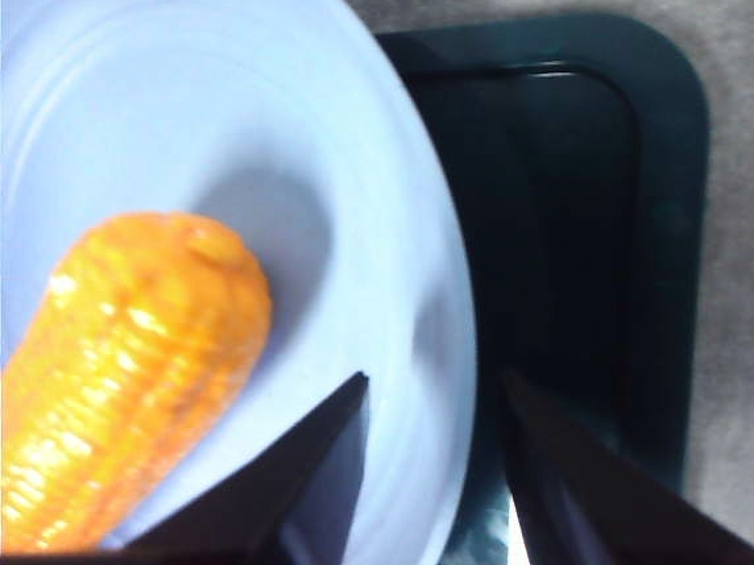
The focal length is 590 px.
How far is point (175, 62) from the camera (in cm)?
16.8
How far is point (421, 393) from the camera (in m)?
0.132
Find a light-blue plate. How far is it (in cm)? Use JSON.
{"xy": [199, 91], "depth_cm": 16.6}
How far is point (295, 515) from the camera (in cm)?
7.6
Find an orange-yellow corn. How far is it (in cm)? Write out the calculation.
Location: (120, 369)
Edges: (29, 329), (193, 446)
Size in the image = sqrt((193 - 29)**2 + (446 - 329)**2) = 201 px
Physical size ~ 4.7 cm
Depth = focal length * physical size / size in the image = 590 * 4.7 / 201 = 13.8 cm
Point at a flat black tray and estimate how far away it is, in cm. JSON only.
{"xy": [580, 236], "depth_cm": 12.9}
